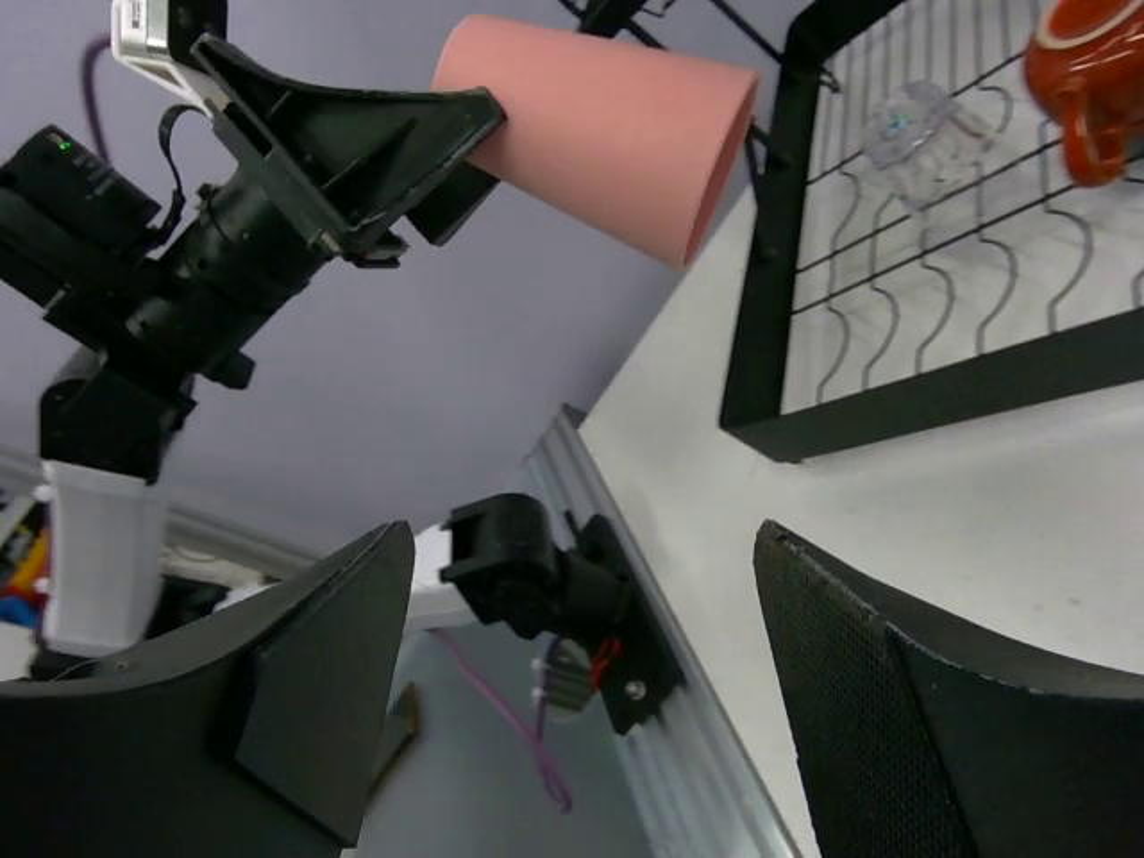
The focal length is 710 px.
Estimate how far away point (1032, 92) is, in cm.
35.6
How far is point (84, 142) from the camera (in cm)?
56.4
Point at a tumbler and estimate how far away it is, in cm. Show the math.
Position in the image: (599, 131)
Endpoints: (550, 204), (615, 39)
Apparent size = sqrt((615 - 550)**2 + (204 - 39)**2) = 177 px
Physical size ~ 7.2 cm
Distance = focal length * physical size / apparent size = 710 * 7.2 / 177 = 28.9 cm
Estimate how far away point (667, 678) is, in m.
0.479
